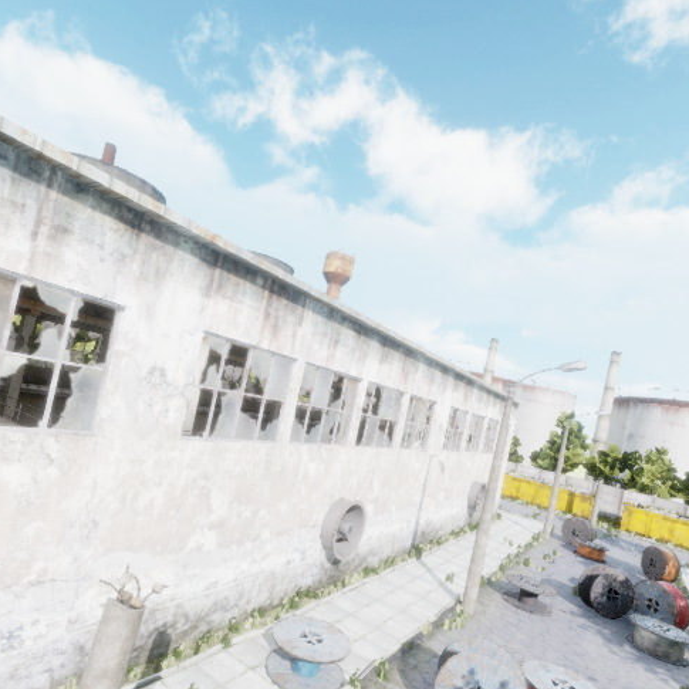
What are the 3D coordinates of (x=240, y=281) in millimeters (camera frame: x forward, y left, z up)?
(11491, 2628, 1513)

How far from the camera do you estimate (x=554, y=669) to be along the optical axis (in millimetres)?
12300

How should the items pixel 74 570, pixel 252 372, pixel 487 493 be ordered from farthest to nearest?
pixel 252 372, pixel 487 493, pixel 74 570

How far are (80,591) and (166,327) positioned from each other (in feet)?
18.6

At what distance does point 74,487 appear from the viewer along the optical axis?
8348 mm

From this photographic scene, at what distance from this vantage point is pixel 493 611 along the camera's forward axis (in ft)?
58.1

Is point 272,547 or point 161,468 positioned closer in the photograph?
point 161,468

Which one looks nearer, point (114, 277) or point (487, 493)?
point (114, 277)

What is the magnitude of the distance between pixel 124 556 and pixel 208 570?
9.05 feet

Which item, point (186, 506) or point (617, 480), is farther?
point (617, 480)

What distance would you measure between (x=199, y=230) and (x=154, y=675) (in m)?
9.91

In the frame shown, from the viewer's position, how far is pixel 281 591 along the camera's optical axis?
14.2 metres

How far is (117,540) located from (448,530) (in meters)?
23.3

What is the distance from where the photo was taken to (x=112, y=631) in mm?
4111

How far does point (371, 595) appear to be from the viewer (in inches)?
655

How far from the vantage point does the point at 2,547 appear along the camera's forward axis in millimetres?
7374

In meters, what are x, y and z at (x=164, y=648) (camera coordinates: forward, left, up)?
(10.42, 4.47, -7.53)

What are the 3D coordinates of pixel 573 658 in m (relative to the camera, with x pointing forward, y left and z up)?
(15.14, -7.89, -10.91)

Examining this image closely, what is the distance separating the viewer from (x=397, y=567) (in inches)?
792

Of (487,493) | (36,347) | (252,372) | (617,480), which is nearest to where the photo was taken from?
(487,493)

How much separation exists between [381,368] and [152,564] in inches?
431

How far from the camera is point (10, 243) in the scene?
7267 millimetres

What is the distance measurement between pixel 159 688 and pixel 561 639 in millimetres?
14590
